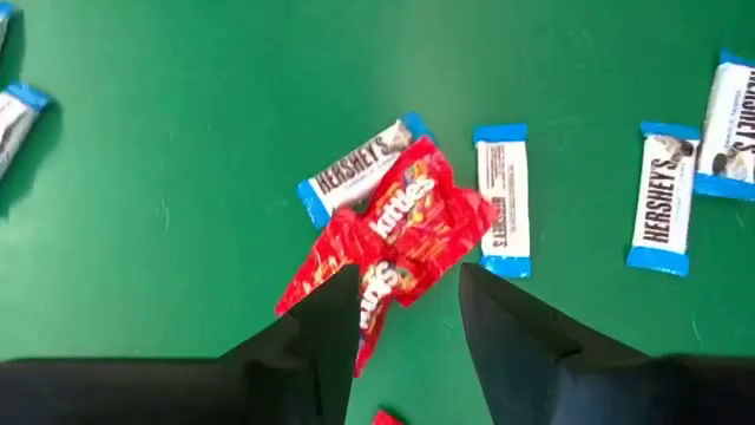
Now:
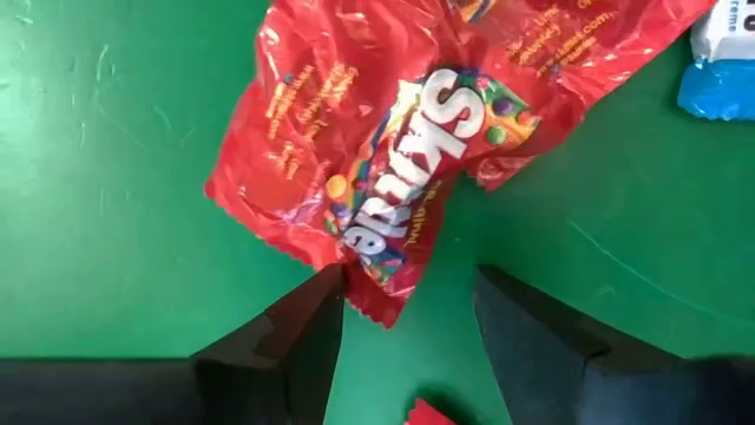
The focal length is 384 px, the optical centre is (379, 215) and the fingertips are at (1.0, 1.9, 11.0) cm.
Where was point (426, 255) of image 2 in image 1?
[378, 335]
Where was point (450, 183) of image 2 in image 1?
[386, 305]
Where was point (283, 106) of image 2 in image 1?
[321, 272]
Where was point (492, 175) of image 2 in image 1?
[404, 300]
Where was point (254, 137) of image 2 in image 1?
[305, 285]
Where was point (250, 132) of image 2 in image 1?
[304, 282]
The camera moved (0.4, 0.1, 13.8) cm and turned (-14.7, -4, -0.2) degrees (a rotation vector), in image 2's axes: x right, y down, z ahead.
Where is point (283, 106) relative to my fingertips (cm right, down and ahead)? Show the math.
In image 1: (321, 272)
Lens distortion: small
Without the rotation = (321, 272) rotated by (14.7, 4, 0.2) degrees = (349, 173)
Shift in y = 173 − 106 = 67 px
Pixels from centre = 173 − 215 = -42 px
Depth = (focal length × move down − pixels from centre × move ahead) ÷ shift = (384 × 0.1 − (-42) × 13.8) ÷ 67 = (38.4 − (-579.6)) ÷ 67 = 618 ÷ 67 = 9.2 cm
Right of the camera = (x − centre x) × depth ÷ focal length = (283 − 379) × 9.2 ÷ 384 = -2.3 cm
Down from the camera = (y − centre y) × depth ÷ focal length = (106 − 215) × 9.2 ÷ 384 = -2.6 cm
Offset = (right, down, depth) − fingertips = (-2.3, -2.6, 9.2) − (1.0, 1.9, 11.0) = (-3.3, -4.5, -1.8) cm
Would closing now pinch that exact spot? no
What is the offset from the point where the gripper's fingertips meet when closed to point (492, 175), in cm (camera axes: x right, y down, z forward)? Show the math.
In image 1: (404, 300)
Lens distortion: small
Without the rotation = (404, 300) rotated by (14.7, 4, 0.2) degrees = (430, 200)
Shift in x = 430 − 492 = -62 px
Pixels from centre = 430 − 379 = 51 px
Depth = (focal length × move right − pixels from centre × move ahead) ÷ shift = (384 × 0.4 − 51 × 13.8) ÷ (-62) = (153.6 − 703.8) ÷ (-62) = -550.2 ÷ (-62) = 8.9 cm
Right of the camera = (x − centre x) × depth ÷ focal length = (492 − 379) × 8.9 ÷ 384 = 2.6 cm
Down from the camera = (y − centre y) × depth ÷ focal length = (175 − 215) × 8.9 ÷ 384 = -0.9 cm
Offset = (right, down, depth) − fingertips = (2.6, -0.9, 8.9) − (1.0, 1.9, 11.0) = (1.6, -2.8, -2.1) cm
Would closing now pinch that exact spot? no
